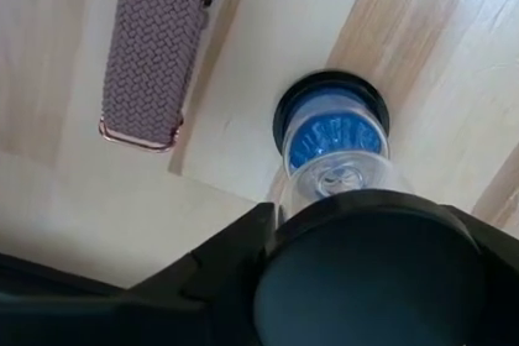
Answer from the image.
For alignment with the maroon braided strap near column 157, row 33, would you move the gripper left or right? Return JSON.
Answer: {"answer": "left"}
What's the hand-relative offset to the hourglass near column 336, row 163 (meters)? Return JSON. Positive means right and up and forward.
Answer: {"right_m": -0.006, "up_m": 0.016, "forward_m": 0.002}
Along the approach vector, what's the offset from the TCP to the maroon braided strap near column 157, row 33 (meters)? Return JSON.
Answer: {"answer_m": 0.036}
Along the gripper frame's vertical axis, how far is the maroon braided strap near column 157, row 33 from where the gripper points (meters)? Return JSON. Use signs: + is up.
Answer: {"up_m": 0.046}
